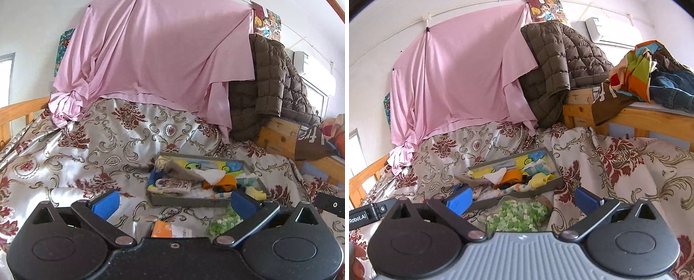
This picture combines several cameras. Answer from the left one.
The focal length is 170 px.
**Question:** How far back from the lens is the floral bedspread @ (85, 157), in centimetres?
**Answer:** 53.6 cm

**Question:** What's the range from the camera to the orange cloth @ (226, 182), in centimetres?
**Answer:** 46.3 cm

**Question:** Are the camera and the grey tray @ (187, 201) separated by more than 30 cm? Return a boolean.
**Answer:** true

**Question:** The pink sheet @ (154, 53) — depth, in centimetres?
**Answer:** 102.4 cm

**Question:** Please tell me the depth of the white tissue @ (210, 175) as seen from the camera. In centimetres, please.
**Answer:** 48.0 cm

